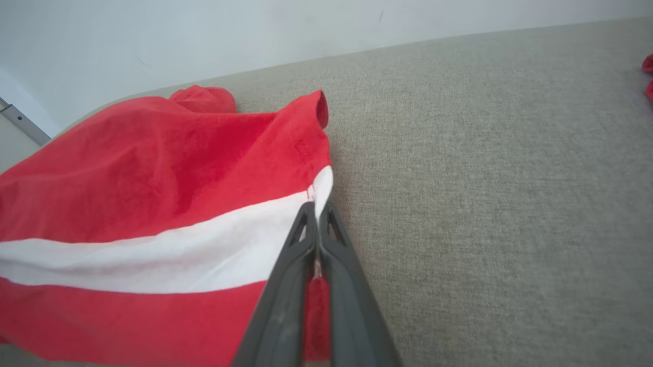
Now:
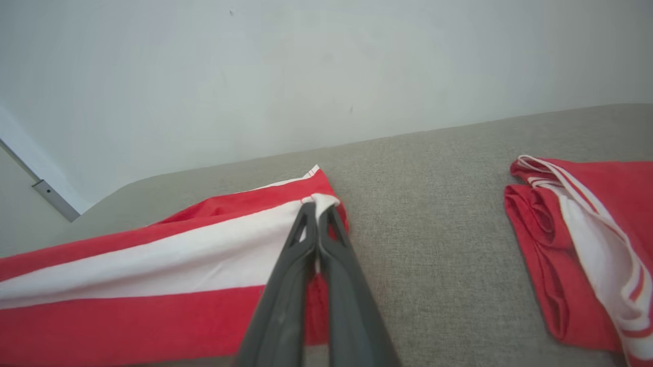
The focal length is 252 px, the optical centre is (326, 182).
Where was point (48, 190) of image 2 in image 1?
[19, 117]
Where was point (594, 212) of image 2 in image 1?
out of view
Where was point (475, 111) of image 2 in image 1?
[536, 25]
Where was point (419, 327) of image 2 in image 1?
[569, 268]
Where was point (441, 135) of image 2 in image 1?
[521, 32]
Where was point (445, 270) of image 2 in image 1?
[590, 187]
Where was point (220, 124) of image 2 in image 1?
[212, 32]
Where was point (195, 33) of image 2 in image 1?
out of view
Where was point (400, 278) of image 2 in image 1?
[518, 198]
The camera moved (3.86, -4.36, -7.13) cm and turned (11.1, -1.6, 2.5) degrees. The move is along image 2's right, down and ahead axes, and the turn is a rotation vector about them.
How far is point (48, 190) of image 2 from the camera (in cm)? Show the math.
In image 1: (19, 117)
Lens distortion: too large to triangulate
Estimated depth ≈ 82.5 cm
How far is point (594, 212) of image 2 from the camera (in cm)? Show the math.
In image 1: out of view, so can't triangulate
Estimated depth ≈ 14.5 cm
